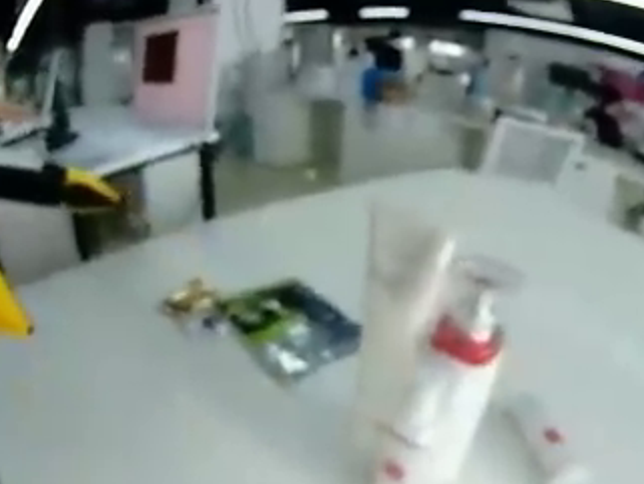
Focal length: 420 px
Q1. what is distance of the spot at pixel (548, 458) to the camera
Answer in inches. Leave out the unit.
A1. 10.0

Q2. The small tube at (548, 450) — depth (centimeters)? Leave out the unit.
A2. 25.9

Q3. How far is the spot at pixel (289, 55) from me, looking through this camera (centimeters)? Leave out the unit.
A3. 384.2

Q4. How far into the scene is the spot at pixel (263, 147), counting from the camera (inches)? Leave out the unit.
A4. 140.3

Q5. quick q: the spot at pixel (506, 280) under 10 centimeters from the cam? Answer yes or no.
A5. No

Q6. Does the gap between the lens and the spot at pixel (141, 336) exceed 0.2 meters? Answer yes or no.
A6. Yes

